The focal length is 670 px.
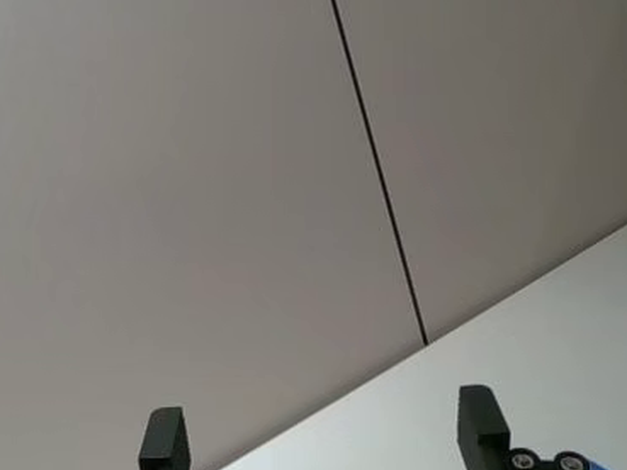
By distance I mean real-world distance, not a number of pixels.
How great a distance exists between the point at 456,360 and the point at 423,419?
0.244 feet

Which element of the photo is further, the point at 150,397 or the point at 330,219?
the point at 330,219

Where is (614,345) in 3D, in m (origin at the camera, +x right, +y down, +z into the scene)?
(0.234, 0.086, 0.530)

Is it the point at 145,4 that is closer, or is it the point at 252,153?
the point at 145,4

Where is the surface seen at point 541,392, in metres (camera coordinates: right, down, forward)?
(0.168, 0.116, 0.503)

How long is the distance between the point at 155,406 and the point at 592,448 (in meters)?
0.304

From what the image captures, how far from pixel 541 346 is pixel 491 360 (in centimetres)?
4.1

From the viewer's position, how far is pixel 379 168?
559 millimetres

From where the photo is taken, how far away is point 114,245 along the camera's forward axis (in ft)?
1.533

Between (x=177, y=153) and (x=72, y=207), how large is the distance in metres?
0.081

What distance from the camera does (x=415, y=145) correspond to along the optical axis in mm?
569

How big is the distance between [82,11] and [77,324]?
213 mm

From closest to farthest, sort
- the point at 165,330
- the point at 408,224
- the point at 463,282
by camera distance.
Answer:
the point at 165,330 < the point at 408,224 < the point at 463,282

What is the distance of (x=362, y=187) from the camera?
55.4 centimetres

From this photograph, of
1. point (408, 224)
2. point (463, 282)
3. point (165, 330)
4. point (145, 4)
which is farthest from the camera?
point (463, 282)

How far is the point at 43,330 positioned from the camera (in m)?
0.456

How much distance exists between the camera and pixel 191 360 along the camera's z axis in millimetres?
512

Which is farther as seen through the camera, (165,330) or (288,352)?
(288,352)

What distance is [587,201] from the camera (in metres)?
0.679

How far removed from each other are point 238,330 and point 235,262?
55 mm

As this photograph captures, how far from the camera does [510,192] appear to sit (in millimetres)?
629

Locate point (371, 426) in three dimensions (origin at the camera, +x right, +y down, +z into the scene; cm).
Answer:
(4.4, 14.5, 51.9)

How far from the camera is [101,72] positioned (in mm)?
438
